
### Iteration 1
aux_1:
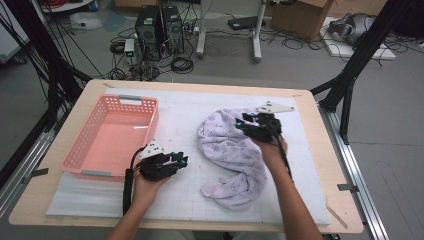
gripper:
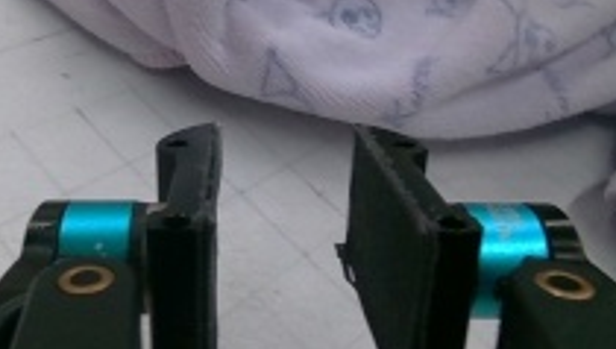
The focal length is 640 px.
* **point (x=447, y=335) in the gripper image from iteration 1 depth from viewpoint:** 8 centimeters

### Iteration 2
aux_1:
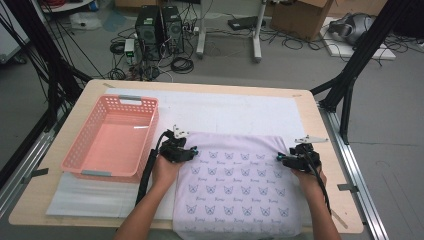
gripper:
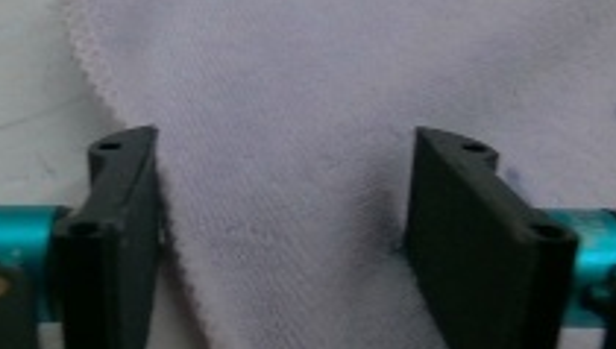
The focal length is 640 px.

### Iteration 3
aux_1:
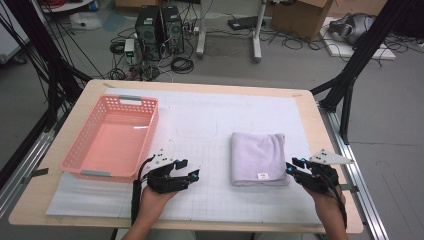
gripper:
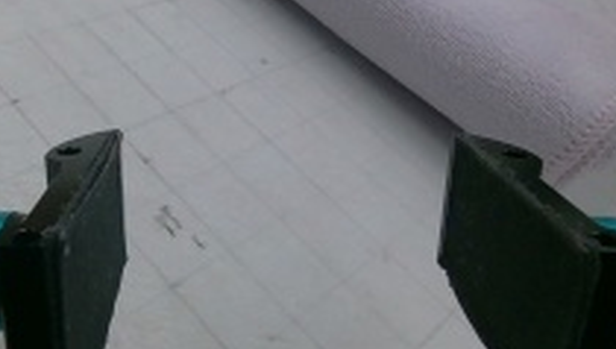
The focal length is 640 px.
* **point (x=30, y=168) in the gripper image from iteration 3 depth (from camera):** 15 centimeters
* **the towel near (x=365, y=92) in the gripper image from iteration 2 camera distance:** 11 centimeters
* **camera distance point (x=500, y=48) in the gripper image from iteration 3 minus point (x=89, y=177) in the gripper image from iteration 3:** 12 centimeters
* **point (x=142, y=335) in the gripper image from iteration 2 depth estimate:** 8 centimeters
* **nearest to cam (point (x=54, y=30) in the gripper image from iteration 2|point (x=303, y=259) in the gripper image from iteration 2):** point (x=303, y=259) in the gripper image from iteration 2
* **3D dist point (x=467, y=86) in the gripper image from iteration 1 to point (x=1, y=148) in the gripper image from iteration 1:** 14 centimeters
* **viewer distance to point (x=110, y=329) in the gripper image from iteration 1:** 6 centimeters
